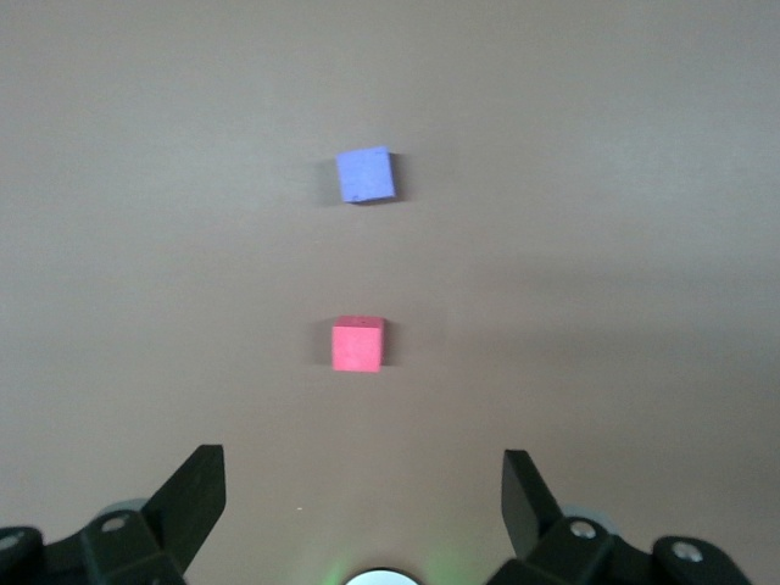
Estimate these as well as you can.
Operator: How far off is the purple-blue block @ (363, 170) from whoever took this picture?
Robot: 56.6cm.
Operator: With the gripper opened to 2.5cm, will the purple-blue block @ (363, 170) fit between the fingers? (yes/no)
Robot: No.
